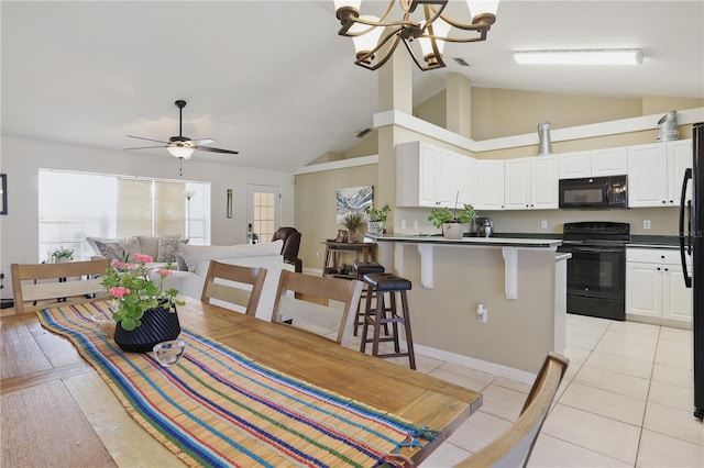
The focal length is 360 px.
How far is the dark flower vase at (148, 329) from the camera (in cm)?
115.2
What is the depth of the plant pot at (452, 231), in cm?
304.9
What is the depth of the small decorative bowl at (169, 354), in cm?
109.0
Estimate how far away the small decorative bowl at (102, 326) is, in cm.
129.8
